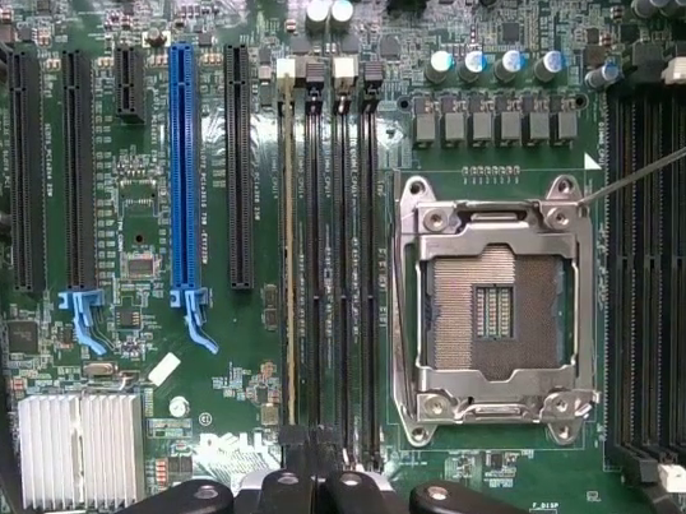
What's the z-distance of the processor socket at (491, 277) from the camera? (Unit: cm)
Somewhere near 19.0 centimeters.
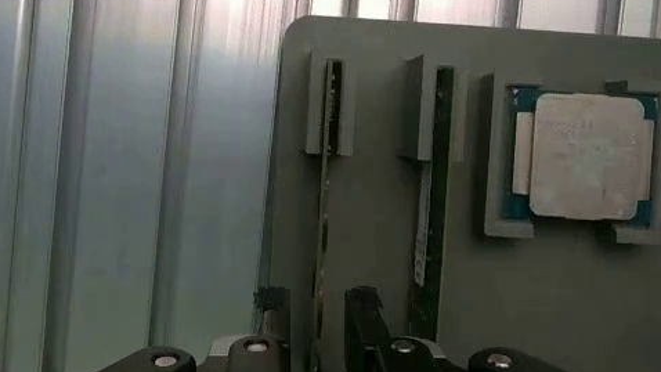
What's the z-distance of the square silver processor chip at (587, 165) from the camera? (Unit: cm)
Somewhere near 18.7 centimeters.
